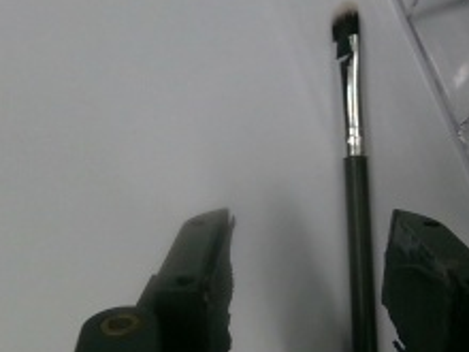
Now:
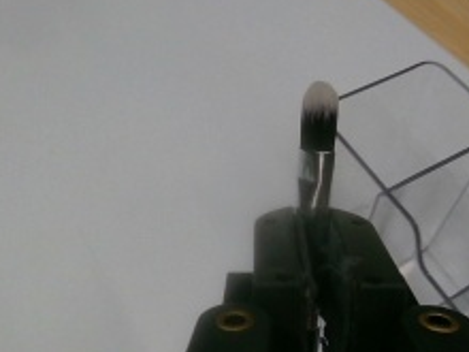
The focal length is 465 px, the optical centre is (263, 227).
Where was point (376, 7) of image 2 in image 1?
out of view
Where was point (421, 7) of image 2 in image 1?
out of view
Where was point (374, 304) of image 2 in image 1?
on the gripper
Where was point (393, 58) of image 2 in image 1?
out of view
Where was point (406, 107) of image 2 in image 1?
out of view
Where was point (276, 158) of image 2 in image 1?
out of view
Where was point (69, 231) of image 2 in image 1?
out of view
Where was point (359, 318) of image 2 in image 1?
on the gripper
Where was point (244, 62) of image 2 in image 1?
out of view
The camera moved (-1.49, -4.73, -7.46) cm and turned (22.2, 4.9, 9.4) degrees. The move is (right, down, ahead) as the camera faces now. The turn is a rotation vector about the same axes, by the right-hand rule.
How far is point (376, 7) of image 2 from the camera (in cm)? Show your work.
Match in image 1: out of view, so can't triangulate
Estimated depth ≈ 38.1 cm
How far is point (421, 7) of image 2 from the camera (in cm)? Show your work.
Match in image 1: out of view, so can't triangulate
Estimated depth ≈ 41.2 cm
